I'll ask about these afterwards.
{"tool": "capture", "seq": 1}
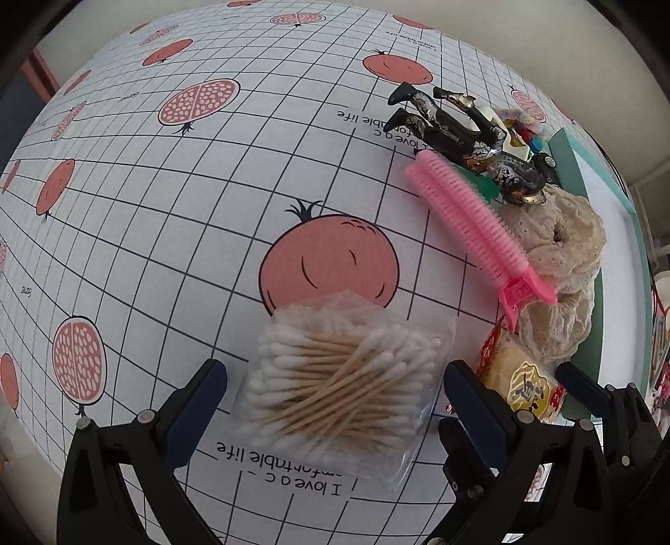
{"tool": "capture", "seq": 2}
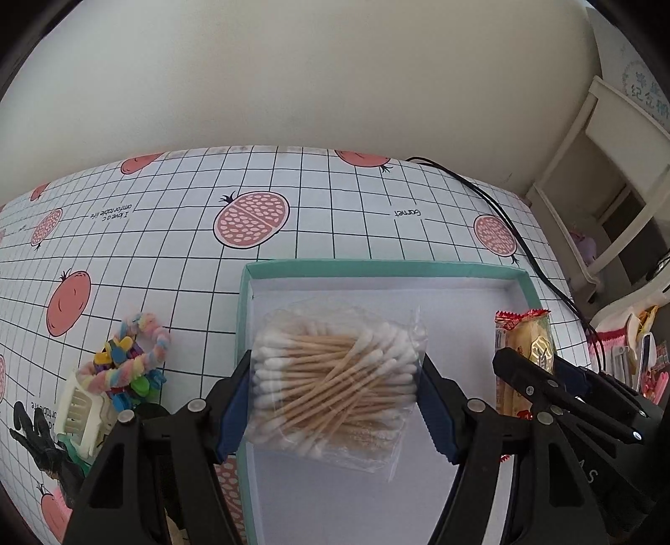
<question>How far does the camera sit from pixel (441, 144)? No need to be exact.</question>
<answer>About 0.33 metres.</answer>
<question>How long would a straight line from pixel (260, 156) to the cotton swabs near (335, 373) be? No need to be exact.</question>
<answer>About 0.25 metres.</answer>
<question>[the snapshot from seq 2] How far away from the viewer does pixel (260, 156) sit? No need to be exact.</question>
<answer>About 0.25 metres.</answer>
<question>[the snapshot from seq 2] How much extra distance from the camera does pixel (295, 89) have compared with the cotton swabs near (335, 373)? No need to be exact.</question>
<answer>About 0.17 metres.</answer>
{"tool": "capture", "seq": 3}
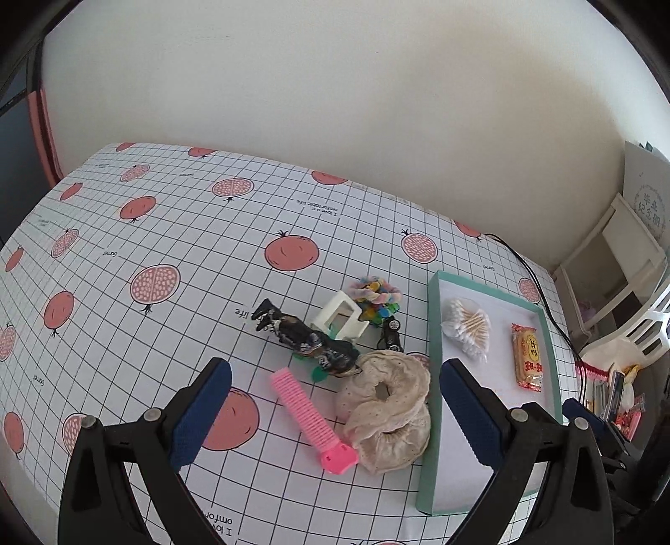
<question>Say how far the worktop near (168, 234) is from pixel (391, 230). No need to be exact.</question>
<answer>About 0.34 metres.</answer>
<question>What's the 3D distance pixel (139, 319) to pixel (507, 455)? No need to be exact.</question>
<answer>About 0.33 metres.</answer>
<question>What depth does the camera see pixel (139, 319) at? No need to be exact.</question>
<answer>About 0.23 metres.</answer>
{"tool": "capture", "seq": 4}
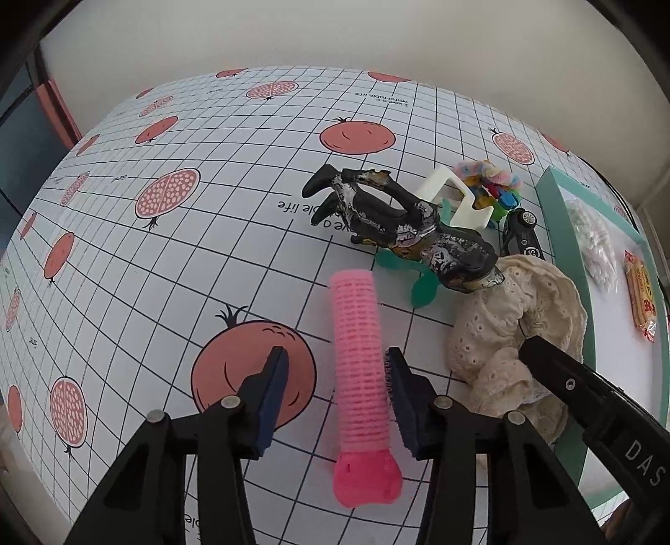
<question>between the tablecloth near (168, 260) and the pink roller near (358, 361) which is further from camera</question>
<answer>The tablecloth.</answer>
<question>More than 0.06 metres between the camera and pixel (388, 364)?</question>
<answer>Yes.</answer>
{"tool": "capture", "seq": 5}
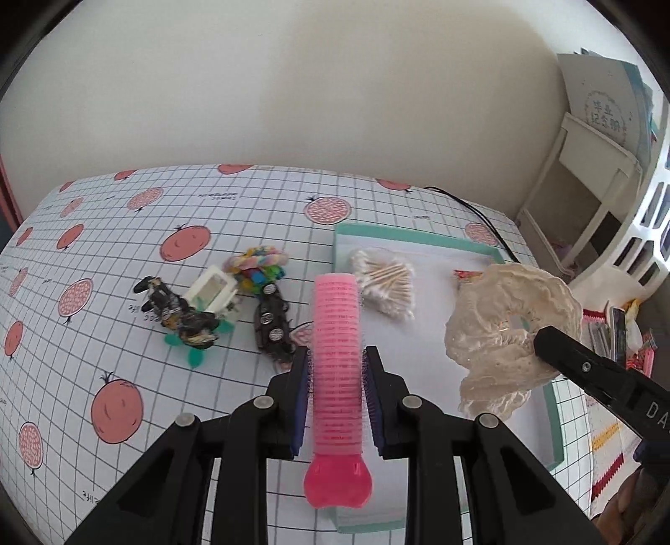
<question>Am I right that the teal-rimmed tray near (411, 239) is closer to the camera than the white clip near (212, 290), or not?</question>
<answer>No.</answer>
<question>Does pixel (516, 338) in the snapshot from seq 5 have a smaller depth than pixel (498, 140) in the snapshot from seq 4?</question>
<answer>Yes.</answer>
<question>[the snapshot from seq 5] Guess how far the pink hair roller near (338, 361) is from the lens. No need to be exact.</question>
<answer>About 0.11 metres.</answer>
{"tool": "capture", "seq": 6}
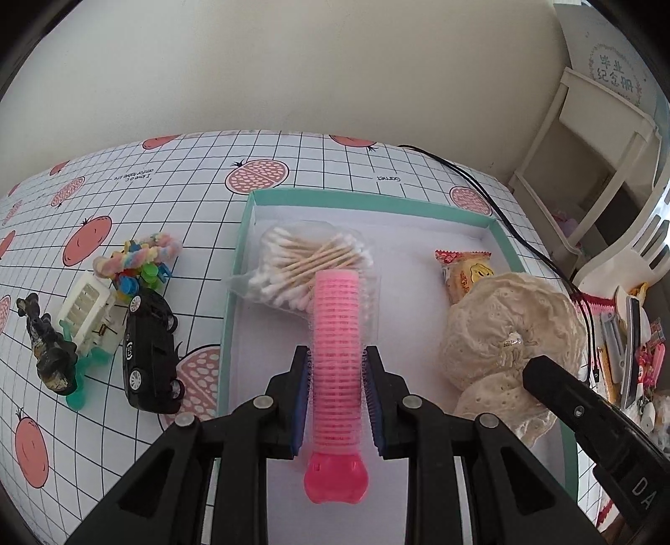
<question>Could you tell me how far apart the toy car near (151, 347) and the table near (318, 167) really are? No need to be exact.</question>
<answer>About 0.24 metres.</answer>
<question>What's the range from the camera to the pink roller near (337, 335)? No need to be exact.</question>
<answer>About 0.11 metres.</answer>
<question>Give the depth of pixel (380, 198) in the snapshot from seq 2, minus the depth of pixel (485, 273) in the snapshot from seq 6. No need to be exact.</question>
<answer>0.07 metres.</answer>
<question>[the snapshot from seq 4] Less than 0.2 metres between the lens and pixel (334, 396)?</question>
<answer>Yes.</answer>
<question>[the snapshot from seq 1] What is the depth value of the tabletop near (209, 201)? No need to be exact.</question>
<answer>About 0.13 metres.</answer>
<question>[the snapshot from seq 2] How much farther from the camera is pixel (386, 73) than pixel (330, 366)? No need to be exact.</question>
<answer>About 0.14 metres.</answer>
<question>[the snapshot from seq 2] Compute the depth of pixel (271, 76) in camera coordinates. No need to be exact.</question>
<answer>About 0.24 metres.</answer>
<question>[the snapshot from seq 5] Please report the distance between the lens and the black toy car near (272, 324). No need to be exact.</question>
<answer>About 0.20 metres.</answer>
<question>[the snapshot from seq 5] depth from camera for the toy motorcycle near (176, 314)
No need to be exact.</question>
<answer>About 0.18 metres.</answer>
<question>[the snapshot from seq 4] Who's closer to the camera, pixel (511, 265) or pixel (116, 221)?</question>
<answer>Pixel (511, 265).</answer>
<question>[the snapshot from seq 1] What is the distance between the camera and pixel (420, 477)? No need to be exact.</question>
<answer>About 0.11 metres.</answer>
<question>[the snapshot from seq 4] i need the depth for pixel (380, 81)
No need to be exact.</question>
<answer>About 0.28 metres.</answer>
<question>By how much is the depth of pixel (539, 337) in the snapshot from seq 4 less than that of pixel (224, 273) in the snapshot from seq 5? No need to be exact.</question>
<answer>0.13 metres.</answer>
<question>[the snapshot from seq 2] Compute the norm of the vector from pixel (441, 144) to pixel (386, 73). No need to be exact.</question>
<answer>About 0.15 metres.</answer>
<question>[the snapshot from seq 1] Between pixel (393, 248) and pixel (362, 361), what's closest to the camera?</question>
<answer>Pixel (362, 361).</answer>
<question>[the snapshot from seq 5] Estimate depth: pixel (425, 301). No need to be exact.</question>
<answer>About 0.27 metres.</answer>
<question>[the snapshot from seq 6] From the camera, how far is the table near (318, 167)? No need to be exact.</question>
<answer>About 0.26 metres.</answer>
